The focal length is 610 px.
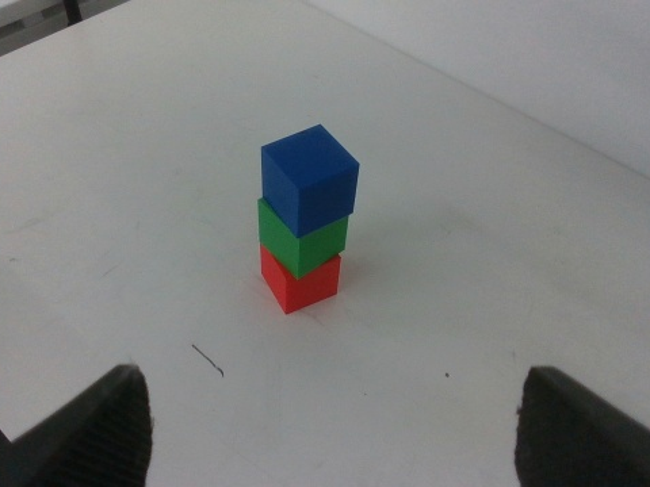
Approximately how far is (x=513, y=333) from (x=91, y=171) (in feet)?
1.396

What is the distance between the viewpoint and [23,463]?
7.8 centimetres

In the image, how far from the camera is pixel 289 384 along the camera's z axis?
1.555 ft

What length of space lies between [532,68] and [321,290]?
1.199ft

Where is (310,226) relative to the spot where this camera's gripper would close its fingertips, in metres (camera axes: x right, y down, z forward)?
(-0.013, -0.043, 0.306)

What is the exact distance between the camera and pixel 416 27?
751 millimetres

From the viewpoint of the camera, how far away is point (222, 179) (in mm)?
607

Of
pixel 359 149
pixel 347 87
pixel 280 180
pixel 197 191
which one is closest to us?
pixel 280 180

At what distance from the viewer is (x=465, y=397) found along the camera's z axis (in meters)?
0.480

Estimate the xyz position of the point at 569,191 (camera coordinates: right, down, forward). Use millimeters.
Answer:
(251, -54, 641)

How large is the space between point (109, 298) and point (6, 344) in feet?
0.277

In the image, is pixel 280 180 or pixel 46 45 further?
pixel 46 45

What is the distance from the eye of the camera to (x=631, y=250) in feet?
1.956

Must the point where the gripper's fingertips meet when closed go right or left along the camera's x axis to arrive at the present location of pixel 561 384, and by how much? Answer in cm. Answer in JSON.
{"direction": "right", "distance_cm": 3.8}

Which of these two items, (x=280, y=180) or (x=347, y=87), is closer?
(x=280, y=180)

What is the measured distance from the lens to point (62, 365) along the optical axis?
470 mm

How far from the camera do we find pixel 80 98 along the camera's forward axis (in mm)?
675

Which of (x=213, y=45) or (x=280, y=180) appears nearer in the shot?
(x=280, y=180)

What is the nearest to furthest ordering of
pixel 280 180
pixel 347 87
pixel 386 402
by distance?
1. pixel 280 180
2. pixel 386 402
3. pixel 347 87

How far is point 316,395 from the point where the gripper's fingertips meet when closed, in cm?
36.2

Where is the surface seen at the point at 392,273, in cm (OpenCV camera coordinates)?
(6.0, 2.7, 55.0)

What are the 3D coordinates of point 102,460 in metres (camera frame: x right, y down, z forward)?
(-0.033, 0.033, 0.091)

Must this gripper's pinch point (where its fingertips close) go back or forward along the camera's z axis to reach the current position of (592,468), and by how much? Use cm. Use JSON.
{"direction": "back", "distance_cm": 2.5}

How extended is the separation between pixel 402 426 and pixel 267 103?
0.392 m

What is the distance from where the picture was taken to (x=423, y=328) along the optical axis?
1.697 ft

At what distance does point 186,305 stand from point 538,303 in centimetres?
30.5

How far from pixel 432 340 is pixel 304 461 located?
148 mm
